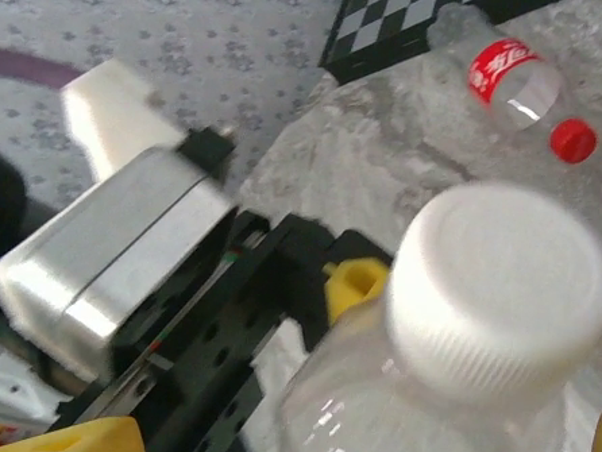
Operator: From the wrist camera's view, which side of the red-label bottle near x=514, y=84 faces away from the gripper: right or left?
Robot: Right.
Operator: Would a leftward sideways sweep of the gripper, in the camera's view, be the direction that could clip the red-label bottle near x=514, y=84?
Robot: No.
